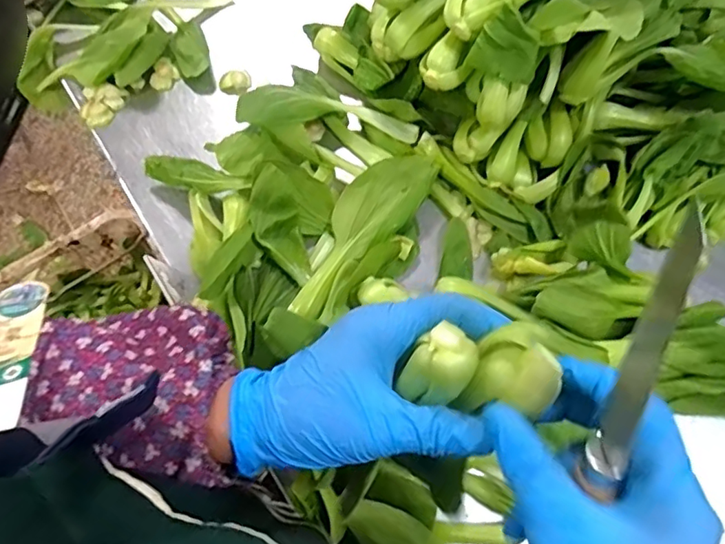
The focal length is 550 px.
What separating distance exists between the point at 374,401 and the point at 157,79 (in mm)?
485

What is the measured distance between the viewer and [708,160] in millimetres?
505

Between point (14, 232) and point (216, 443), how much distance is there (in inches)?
62.23

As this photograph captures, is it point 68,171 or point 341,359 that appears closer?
point 341,359

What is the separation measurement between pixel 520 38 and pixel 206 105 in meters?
0.327

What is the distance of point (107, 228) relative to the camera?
1.178 meters

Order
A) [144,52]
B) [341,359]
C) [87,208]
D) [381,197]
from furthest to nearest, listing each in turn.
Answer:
[87,208]
[144,52]
[381,197]
[341,359]

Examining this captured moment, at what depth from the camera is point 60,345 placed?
28.3 centimetres

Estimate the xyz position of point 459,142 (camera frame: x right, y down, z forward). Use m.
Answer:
(0.090, -0.120, 0.508)

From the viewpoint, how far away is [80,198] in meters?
1.587

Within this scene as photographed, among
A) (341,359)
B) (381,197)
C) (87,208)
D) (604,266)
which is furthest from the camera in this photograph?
(87,208)

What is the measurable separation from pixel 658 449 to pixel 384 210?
0.340m

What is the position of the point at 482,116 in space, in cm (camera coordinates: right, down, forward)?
(10.2, -13.1, 46.2)

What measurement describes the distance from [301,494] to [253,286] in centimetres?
17.8

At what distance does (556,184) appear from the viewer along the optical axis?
1.657 ft

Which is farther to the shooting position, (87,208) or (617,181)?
(87,208)

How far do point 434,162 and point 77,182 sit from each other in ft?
4.697

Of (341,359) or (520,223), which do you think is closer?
(341,359)

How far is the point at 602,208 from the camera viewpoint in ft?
1.558

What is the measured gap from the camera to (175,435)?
0.805ft

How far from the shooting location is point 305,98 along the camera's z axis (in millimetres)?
519

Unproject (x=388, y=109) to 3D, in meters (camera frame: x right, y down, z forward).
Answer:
(0.026, -0.161, 0.543)

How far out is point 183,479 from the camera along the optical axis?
246 millimetres
